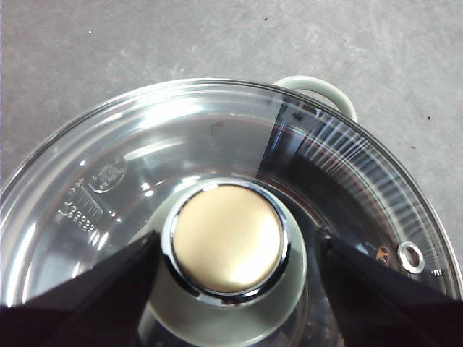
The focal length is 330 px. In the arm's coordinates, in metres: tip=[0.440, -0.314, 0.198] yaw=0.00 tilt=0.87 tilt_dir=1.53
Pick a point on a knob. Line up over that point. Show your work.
Knob: at (228, 239)
Where the gripper would land: (236, 240)
Error right in the image ≈ -0.003 m
Error up in the image ≈ -0.004 m
Image right, in the arm's axes = (cos(yaw), sin(yaw)) = (cos(0.00), sin(0.00)) = (1.000, 0.000)
Image up, in the arm's axes = (-sin(yaw), cos(yaw)) = (0.000, 1.000)
Move = error right × image right + error up × image up = -0.003 × (1.000, 0.000) + (-0.004) × (0.000, 1.000) = (-0.003, -0.004) m
Target = tip + move = (0.440, -0.314) + (-0.003, -0.004) = (0.437, -0.318) m
Distance to move = √((-0.003)² + (-0.004)²) = 0.005 m
Already lined up (within 0.02 m)? 0.005 < 0.02, so yes
